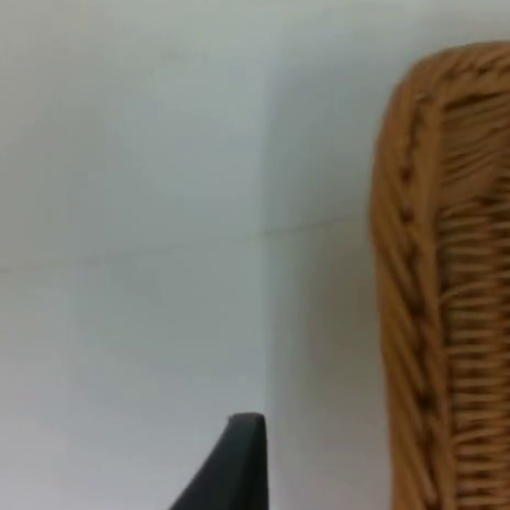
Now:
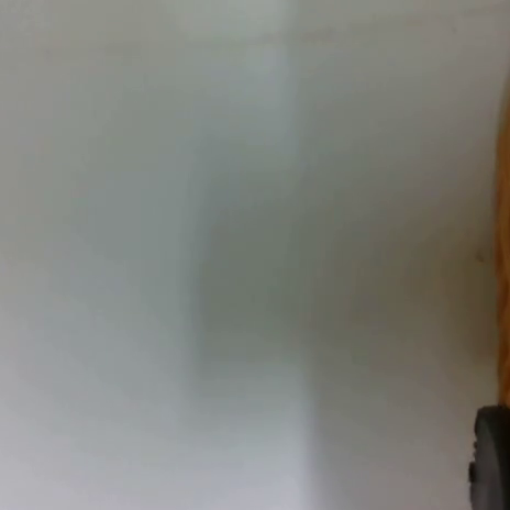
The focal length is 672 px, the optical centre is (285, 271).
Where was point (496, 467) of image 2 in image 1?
on the gripper
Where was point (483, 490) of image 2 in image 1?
on the gripper
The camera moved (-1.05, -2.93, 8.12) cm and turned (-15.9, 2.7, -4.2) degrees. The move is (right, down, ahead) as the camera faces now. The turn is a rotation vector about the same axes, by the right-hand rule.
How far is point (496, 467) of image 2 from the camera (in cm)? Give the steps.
In image 1: it moves with the camera, so can't triangulate
Estimated depth ≈ 10.1 cm
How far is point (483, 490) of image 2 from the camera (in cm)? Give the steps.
In image 1: it moves with the camera, so can't triangulate
Estimated depth ≈ 11.2 cm
